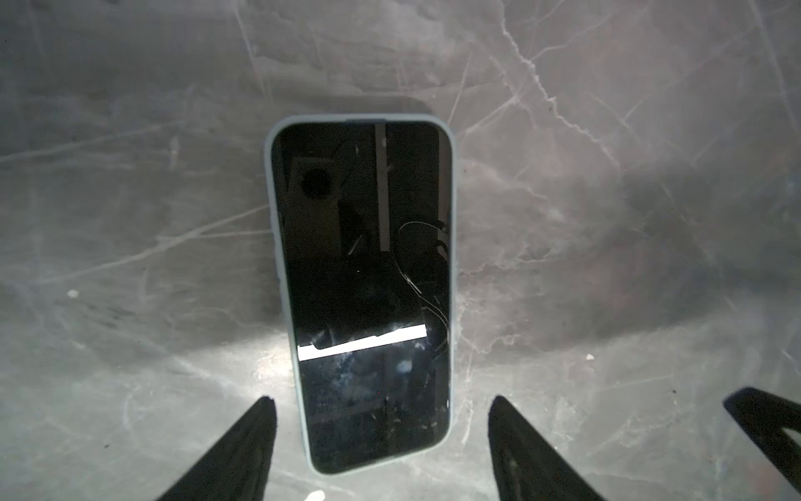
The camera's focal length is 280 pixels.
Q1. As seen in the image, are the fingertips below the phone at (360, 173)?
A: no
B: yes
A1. B

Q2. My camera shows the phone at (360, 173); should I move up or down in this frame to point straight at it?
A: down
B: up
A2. B

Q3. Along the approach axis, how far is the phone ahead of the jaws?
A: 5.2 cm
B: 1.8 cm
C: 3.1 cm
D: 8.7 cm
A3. A

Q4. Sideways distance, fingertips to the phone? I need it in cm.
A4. Left by 0.9 cm.

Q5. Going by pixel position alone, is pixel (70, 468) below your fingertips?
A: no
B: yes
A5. B

